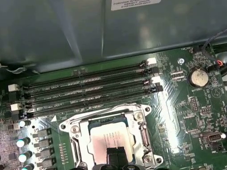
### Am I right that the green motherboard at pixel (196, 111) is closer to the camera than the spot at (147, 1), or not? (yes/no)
no

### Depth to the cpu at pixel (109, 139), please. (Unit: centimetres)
18.5 centimetres

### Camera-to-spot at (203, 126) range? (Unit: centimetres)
20.3 centimetres

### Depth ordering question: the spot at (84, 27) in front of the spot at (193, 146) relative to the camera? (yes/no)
yes

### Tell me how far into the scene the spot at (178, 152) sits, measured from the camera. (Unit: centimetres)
19.7 centimetres

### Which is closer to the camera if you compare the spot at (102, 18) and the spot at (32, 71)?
the spot at (102, 18)

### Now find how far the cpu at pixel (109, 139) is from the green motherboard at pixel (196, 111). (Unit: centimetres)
10.5 centimetres

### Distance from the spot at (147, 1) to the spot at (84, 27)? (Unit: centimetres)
4.4 centimetres

